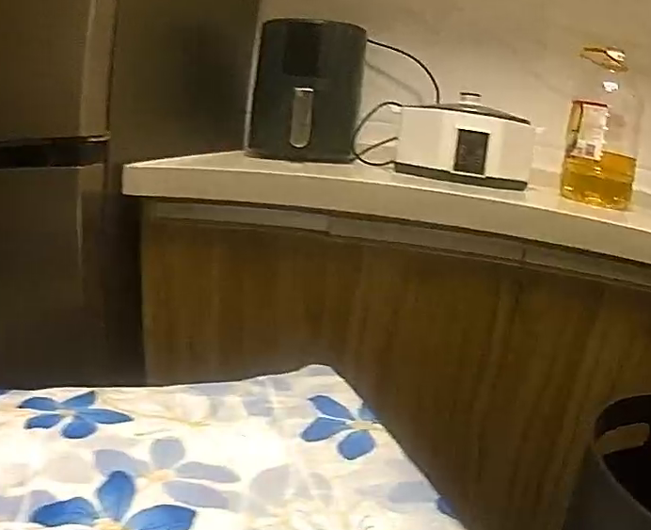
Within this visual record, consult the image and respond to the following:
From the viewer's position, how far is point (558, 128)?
1.275 m

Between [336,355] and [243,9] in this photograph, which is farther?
[243,9]

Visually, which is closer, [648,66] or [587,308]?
[587,308]

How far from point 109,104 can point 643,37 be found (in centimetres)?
117.1

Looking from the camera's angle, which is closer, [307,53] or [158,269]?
[158,269]

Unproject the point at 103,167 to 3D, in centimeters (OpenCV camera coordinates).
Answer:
(-34.4, -16.4, 85.5)

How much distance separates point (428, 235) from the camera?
85.3 centimetres

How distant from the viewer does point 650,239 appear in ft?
2.501

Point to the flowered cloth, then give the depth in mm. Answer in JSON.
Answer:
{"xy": [224, 529], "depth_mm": 315}

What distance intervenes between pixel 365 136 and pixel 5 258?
80.4 centimetres

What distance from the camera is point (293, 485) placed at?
382mm

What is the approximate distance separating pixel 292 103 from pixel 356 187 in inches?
14.23

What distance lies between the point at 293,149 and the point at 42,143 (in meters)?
0.489

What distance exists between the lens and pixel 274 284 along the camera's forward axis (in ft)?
3.006

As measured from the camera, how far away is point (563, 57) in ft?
4.079

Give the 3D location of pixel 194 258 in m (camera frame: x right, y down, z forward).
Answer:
(-0.213, -0.016, 0.935)

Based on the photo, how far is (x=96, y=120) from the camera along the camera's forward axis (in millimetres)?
818

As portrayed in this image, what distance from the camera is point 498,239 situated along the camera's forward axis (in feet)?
2.730
